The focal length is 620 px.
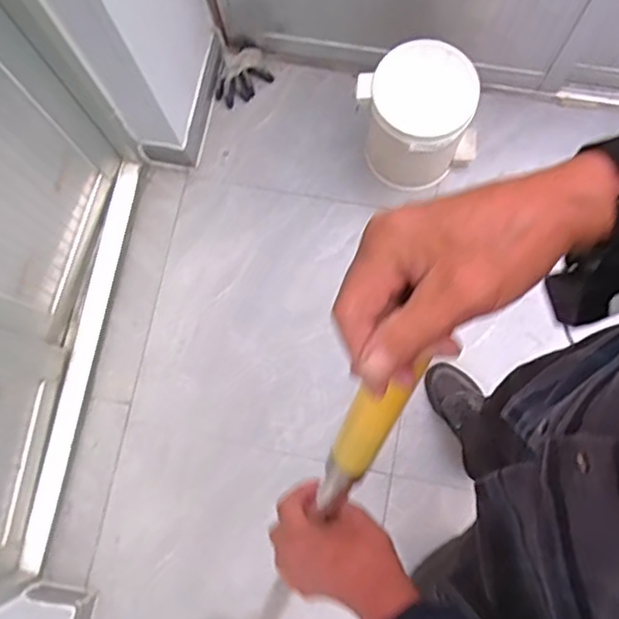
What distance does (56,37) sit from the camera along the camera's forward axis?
3.247ft

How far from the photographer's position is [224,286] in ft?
4.587

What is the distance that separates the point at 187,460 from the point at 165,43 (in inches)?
35.43

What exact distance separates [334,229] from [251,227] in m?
0.193

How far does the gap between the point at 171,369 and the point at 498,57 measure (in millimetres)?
989

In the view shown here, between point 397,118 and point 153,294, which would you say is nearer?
point 397,118

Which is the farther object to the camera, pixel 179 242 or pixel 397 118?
pixel 179 242

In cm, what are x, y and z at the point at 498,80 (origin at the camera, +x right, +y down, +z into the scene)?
(43.3, -52.5, 142.0)

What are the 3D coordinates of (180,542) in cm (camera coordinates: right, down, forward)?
(-27.0, 48.7, 129.5)

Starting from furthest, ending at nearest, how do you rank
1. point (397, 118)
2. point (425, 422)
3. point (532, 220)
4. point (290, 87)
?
point (290, 87), point (425, 422), point (397, 118), point (532, 220)

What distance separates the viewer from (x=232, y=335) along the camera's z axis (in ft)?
4.455

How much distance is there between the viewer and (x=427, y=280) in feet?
0.972

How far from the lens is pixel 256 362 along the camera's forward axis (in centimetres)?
134.6

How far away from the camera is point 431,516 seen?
4.205ft

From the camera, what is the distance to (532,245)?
0.290 metres

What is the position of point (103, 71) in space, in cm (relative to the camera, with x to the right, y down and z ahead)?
(-36.8, -42.5, 110.5)

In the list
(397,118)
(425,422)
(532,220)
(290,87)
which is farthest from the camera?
(290,87)

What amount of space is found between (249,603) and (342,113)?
1.101 m

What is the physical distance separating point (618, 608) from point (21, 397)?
1163 millimetres

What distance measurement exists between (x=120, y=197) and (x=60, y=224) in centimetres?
19.0

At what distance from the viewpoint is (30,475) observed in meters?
1.276

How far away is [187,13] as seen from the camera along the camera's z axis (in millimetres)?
1312
